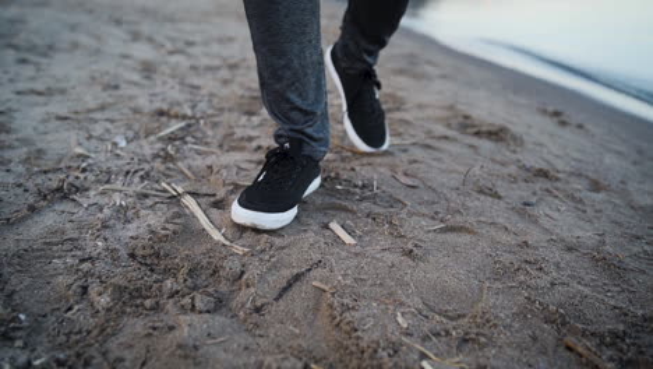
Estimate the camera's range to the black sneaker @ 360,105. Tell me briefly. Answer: The distance between the lens and the black sneaker @ 360,105 is 117.9cm.
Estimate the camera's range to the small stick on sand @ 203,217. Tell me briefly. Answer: The distance between the lens and the small stick on sand @ 203,217 is 95.6cm.
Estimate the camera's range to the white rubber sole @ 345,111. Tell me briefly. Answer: The distance between the lens and the white rubber sole @ 345,111 is 119.8cm.
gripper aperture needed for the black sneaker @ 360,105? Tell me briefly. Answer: For the black sneaker @ 360,105, the width is 8.5cm.
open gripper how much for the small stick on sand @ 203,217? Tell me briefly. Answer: A gripper closing on the small stick on sand @ 203,217 needs an opening of about 1.9cm.
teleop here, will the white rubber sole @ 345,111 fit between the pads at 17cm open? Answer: Yep.
